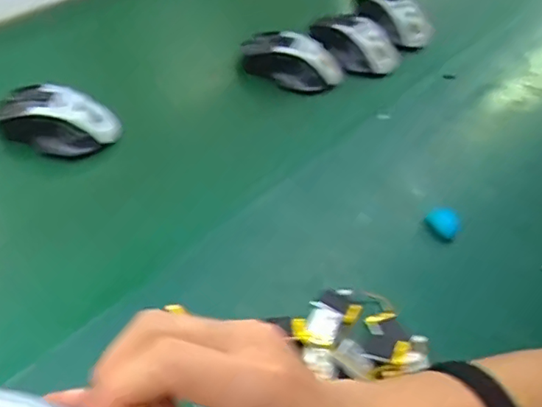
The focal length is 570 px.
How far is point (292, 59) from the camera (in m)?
0.63
